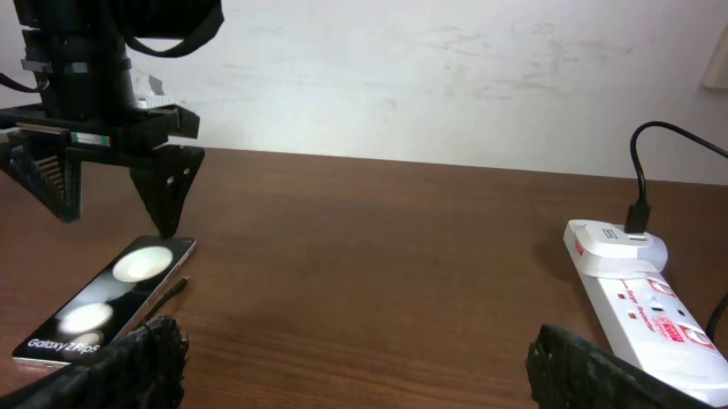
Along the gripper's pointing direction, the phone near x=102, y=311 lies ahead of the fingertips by 18.2cm.
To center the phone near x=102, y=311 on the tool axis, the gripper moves 23.0cm to the left and 15.2cm down.
